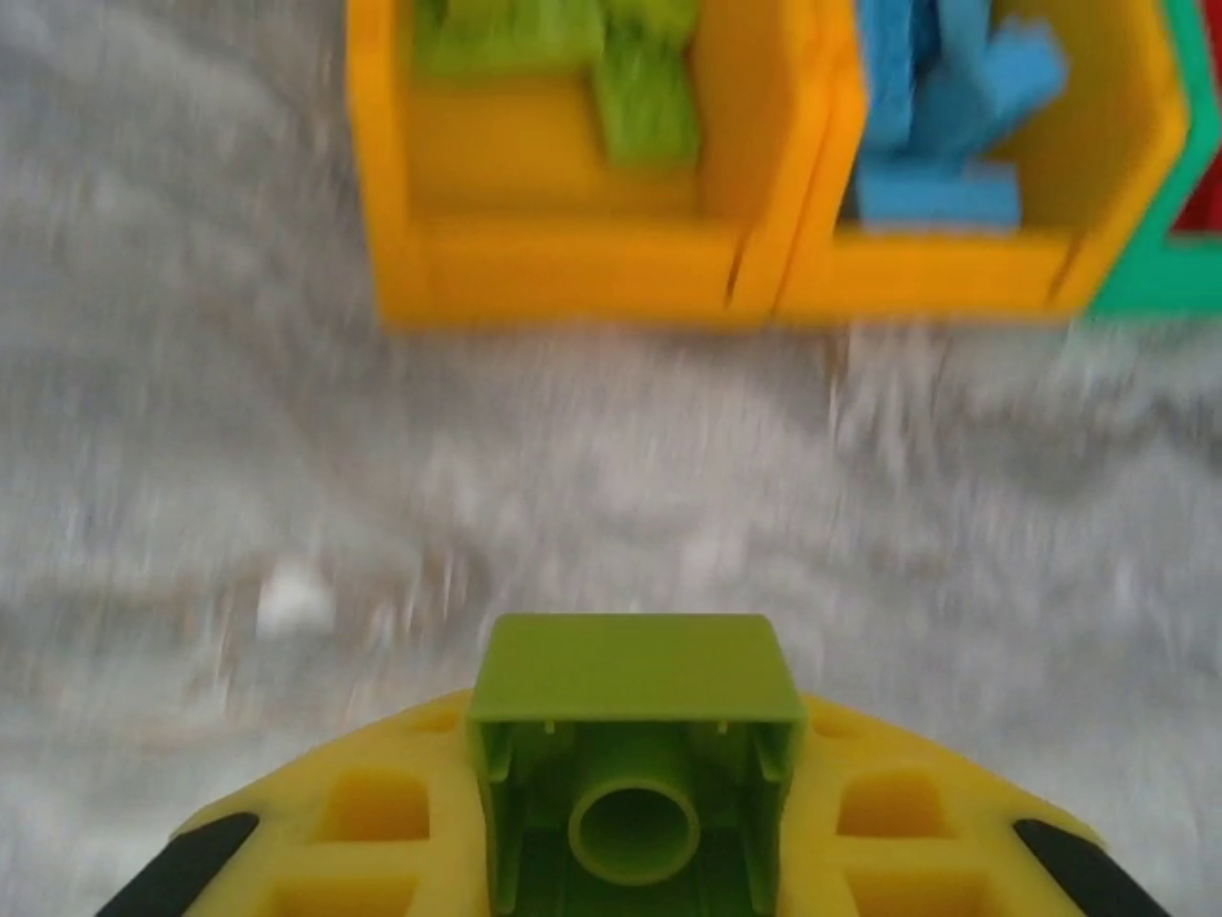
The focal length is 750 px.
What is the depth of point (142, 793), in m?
0.205
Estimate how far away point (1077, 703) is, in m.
0.278
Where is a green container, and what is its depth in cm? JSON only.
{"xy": [1169, 276], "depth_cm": 26.5}
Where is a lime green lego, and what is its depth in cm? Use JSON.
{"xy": [634, 740], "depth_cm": 6.8}
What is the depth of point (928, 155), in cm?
25.6
